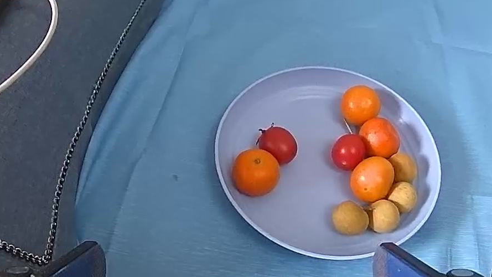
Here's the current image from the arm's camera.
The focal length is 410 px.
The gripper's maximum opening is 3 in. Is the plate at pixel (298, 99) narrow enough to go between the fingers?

no

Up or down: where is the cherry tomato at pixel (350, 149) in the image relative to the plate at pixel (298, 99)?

down

